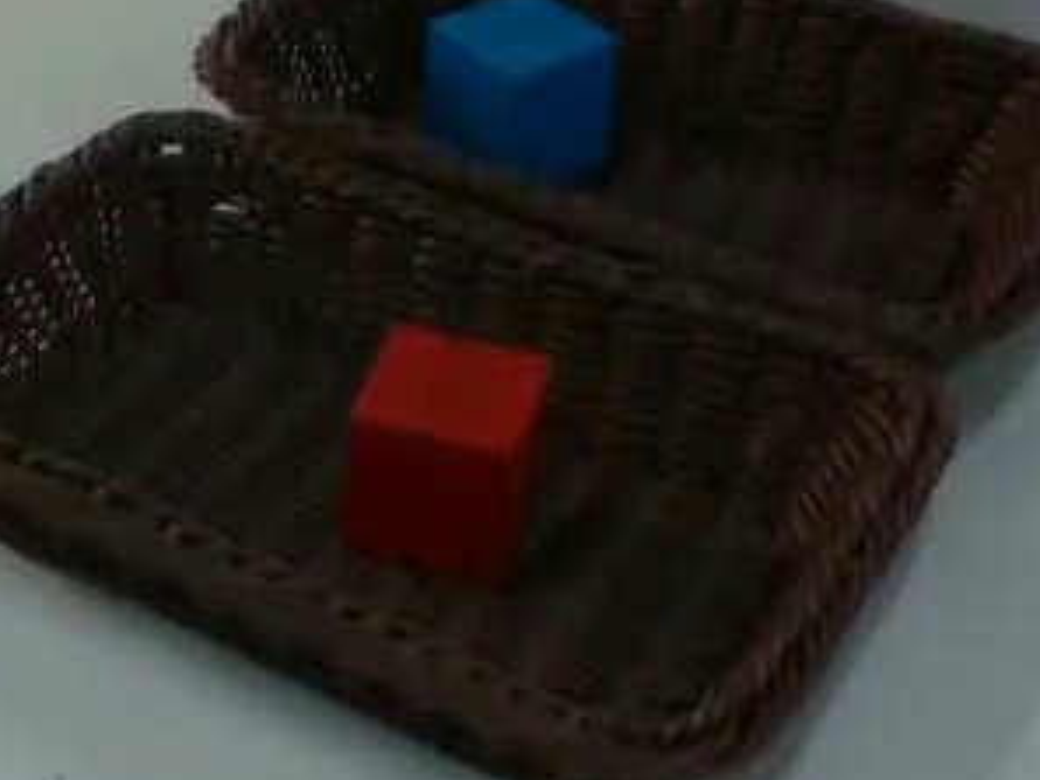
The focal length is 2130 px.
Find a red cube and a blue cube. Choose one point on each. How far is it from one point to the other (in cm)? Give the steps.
Red cube: at (446, 417), depth ≈ 59.3 cm
Blue cube: at (527, 71), depth ≈ 73.2 cm
Difference across the image ≈ 13.1 cm
Depth difference = 73.2 - 59.3 = 13.9 cm
Straight-line distance = √(difference across the image² + depth difference²) = √(13.1² + 13.9²) = 19.1 cm
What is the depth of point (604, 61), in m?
0.749
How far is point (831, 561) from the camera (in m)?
0.547
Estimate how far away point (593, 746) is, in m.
0.505
